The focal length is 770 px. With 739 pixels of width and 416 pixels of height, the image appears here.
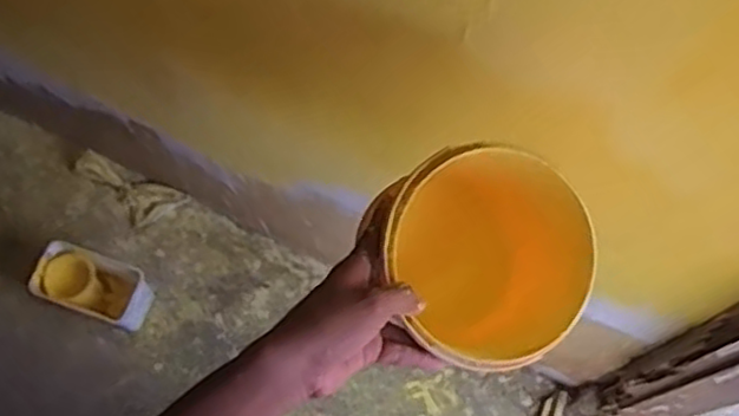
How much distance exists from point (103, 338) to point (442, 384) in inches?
27.23

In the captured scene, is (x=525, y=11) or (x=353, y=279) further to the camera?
(x=525, y=11)

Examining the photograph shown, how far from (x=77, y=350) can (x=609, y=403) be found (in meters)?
1.036

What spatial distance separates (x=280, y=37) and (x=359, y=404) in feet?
2.839

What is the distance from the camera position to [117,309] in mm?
1598

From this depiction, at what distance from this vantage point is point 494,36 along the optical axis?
26.26 inches

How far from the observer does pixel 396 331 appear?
55.5cm

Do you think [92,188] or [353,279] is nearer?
[353,279]

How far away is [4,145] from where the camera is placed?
169.6 cm

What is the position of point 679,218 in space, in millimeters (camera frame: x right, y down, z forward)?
(326, 11, 811)

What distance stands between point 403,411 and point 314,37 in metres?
0.881

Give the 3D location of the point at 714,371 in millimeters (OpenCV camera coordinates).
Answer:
(428, 203, 955)

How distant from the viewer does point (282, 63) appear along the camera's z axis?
2.889ft

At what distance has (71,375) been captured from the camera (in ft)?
5.116

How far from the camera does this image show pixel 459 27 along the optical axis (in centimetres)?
67.2

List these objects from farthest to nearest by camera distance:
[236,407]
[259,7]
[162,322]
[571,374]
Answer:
[162,322], [571,374], [259,7], [236,407]

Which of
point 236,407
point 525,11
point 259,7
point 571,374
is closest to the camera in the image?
point 236,407

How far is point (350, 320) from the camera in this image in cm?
49.7

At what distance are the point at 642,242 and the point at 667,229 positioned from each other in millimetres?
46

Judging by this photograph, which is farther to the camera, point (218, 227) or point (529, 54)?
point (218, 227)

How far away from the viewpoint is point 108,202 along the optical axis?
1.634 meters

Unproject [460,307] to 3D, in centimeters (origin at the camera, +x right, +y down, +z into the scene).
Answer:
(8.4, 9.1, 70.5)

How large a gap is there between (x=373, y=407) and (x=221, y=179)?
0.524 m
